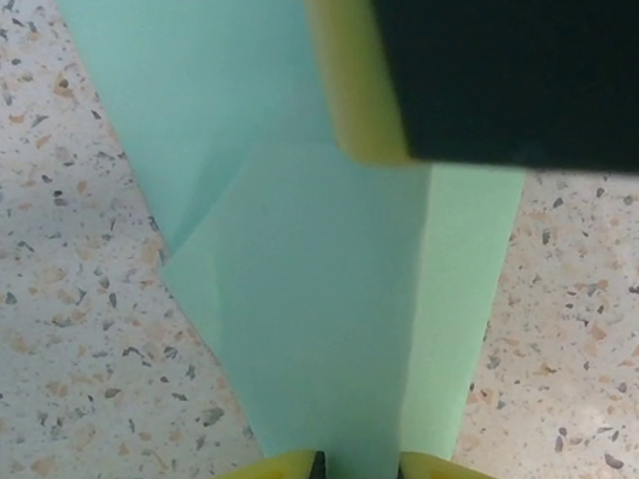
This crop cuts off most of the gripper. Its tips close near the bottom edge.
What is the depth gap between the gripper fingertips and the pale mint-green paper sheet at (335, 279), along the approach direction only?
Options: 1.8 cm | 3.5 cm | 6.8 cm | 13.2 cm

3.5 cm

From the camera's perspective on the wrist, up or down to point at the pale mint-green paper sheet?
Options: down | up

up

what's the side-to-side gap from the fingers to the pale mint-green paper sheet
In centimeters, please.

Left by 0.5 cm

